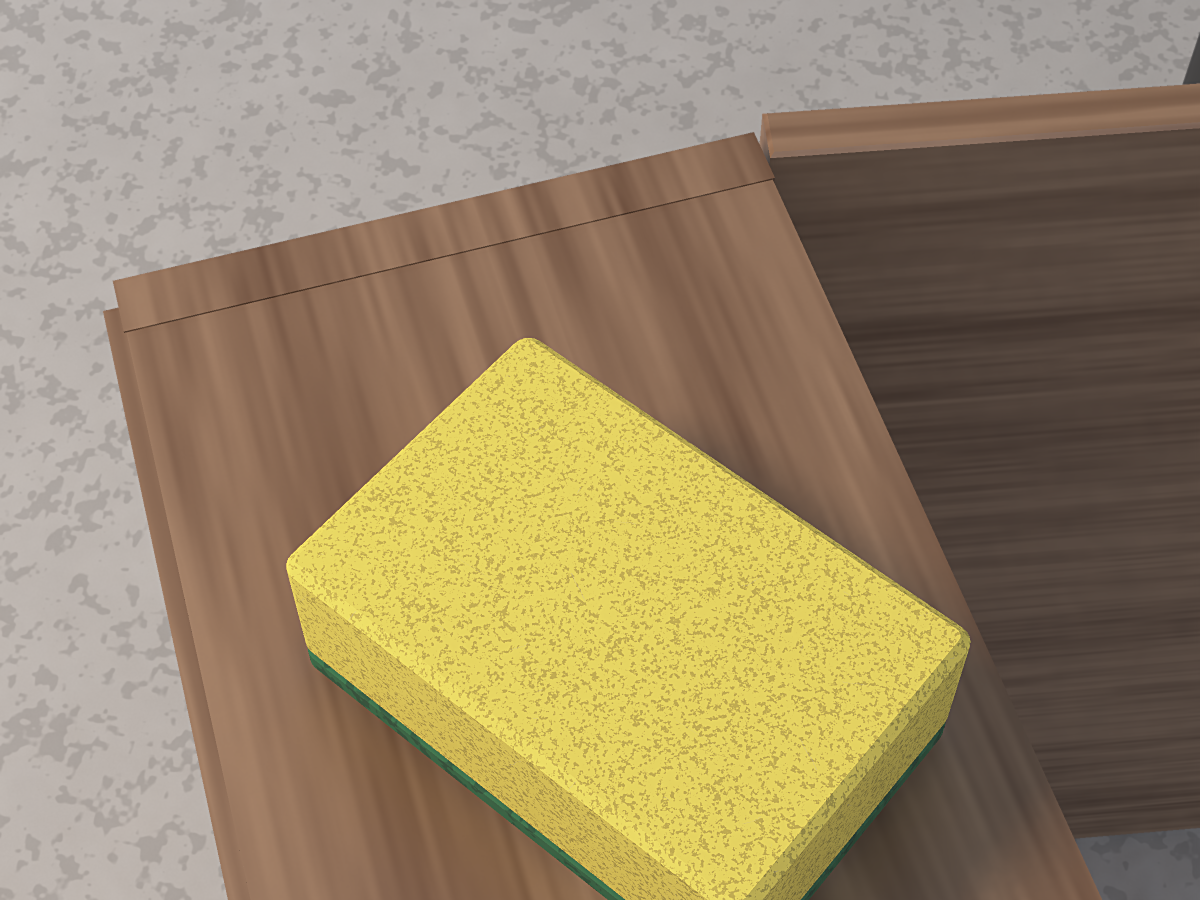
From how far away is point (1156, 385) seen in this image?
0.573m

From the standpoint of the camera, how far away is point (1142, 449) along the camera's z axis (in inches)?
23.66

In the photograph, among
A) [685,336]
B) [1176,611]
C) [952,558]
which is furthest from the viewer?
[1176,611]

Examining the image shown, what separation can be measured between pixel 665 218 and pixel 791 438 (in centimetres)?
6.5

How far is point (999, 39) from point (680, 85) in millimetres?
176

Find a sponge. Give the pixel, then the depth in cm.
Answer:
(625, 642), 36.4 cm

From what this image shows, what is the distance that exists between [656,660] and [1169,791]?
51.6cm

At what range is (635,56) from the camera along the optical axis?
1.102 meters

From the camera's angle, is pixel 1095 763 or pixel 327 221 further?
pixel 327 221

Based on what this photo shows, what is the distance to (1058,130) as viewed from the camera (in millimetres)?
482

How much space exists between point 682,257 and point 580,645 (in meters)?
0.127

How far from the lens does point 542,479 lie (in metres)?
0.383

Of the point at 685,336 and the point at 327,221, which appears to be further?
the point at 327,221

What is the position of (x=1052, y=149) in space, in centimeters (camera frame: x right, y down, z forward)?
(10.7, -7.1, 48.5)

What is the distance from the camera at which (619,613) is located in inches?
14.46

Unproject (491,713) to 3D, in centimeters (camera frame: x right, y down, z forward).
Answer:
(-1.9, 4.6, 35.6)

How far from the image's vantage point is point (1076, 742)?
0.772m

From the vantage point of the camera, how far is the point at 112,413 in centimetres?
97.5
